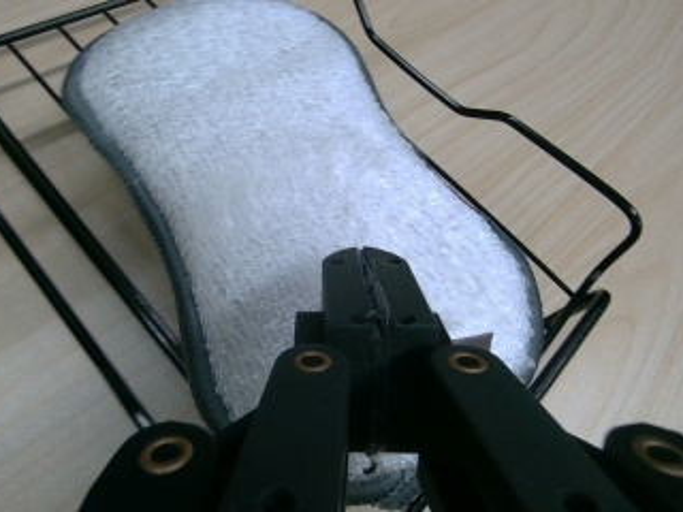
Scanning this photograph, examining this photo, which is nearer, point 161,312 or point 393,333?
point 393,333

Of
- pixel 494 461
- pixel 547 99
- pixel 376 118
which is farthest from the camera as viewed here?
pixel 547 99

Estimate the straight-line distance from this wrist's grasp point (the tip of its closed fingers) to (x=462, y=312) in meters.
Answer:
0.025

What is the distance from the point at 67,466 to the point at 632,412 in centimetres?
19.6

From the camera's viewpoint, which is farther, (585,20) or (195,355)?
(585,20)

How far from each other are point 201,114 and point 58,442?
105mm

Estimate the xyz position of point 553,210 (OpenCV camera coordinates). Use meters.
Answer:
(0.098, -0.021, 0.219)

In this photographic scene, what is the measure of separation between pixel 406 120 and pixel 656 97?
172 mm

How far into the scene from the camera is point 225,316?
0.337ft

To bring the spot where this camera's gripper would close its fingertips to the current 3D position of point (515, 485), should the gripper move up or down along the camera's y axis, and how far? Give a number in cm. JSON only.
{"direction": "down", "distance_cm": 1.7}

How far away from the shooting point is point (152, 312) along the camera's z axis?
0.151 metres

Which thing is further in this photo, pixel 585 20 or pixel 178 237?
pixel 585 20

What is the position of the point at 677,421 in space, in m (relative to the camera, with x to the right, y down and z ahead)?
(0.129, 0.064, 0.183)

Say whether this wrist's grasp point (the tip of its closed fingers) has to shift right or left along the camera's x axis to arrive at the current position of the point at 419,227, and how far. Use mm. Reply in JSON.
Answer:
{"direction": "right", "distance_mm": 18}

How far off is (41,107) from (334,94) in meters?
0.121

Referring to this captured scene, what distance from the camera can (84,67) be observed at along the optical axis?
13.7 cm

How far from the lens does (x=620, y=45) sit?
0.302 m

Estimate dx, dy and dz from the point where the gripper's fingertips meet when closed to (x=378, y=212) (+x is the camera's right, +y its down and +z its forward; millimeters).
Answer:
(6, -20, 21)

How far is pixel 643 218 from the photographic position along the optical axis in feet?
0.760

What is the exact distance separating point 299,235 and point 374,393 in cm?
5.5

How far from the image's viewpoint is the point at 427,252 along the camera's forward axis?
130 mm

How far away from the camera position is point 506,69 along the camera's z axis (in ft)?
0.858

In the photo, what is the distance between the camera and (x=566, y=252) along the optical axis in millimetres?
209

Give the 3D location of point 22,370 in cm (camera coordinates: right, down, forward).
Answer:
(-9.7, 3.5, 13.5)

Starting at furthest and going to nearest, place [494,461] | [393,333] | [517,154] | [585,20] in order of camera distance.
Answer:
[585,20] > [517,154] > [393,333] > [494,461]

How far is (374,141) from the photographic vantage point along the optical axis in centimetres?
14.4

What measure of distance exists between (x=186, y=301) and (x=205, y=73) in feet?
0.234
